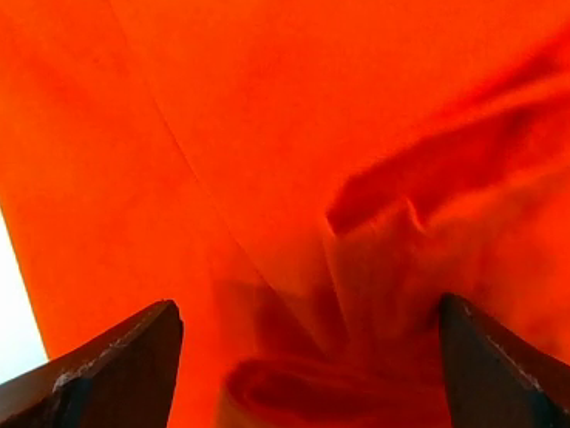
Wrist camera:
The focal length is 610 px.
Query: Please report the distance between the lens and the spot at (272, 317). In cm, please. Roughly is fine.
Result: 16 centimeters.
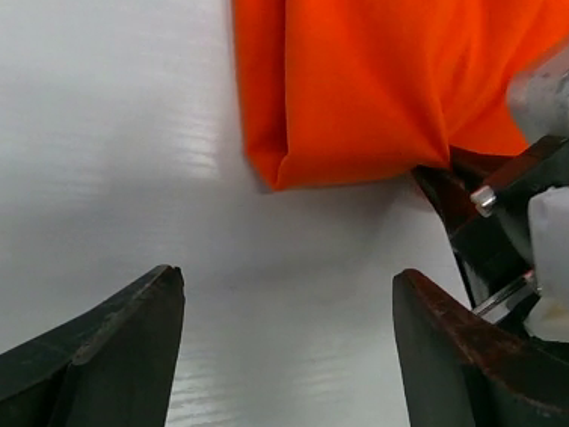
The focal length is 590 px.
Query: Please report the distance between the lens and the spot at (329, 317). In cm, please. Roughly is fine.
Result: 25 centimeters.
